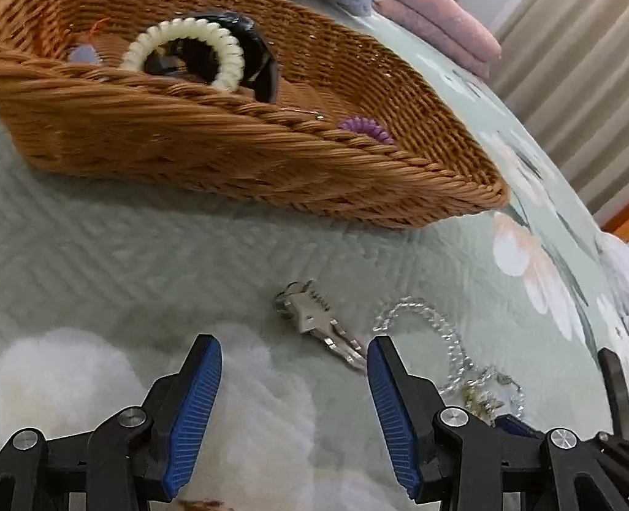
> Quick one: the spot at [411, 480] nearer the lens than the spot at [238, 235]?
yes
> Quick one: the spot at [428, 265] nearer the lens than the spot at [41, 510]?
no
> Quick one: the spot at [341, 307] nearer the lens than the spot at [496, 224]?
yes
